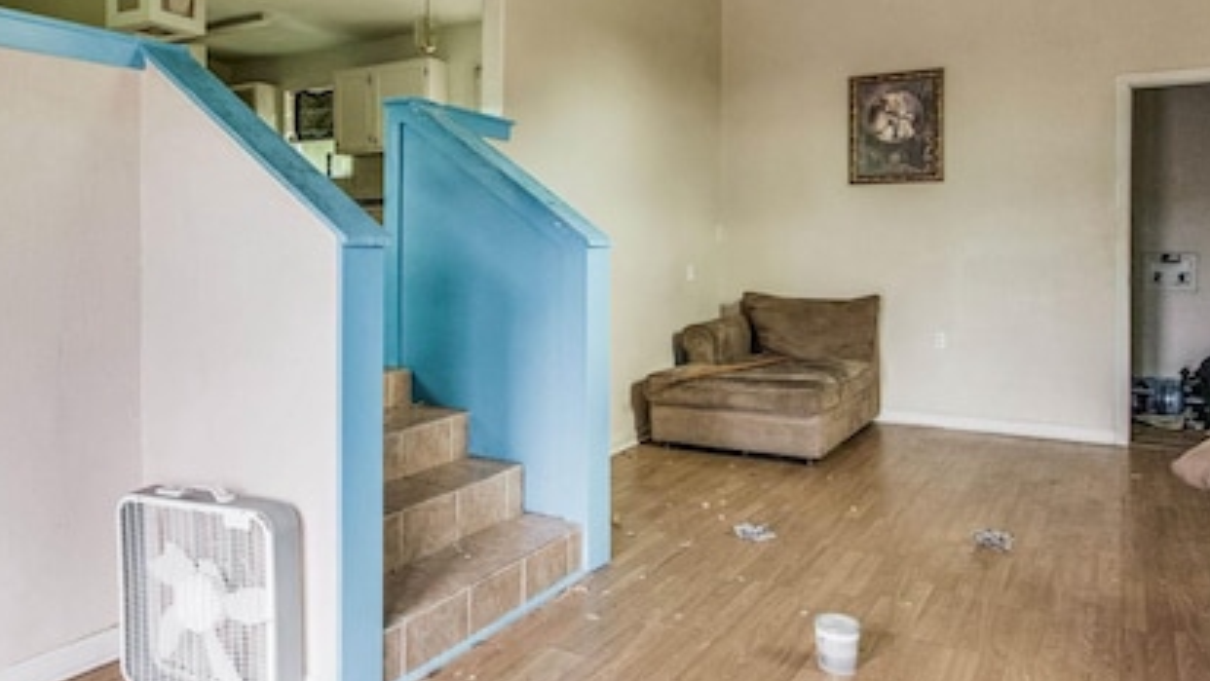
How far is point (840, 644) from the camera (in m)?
2.451
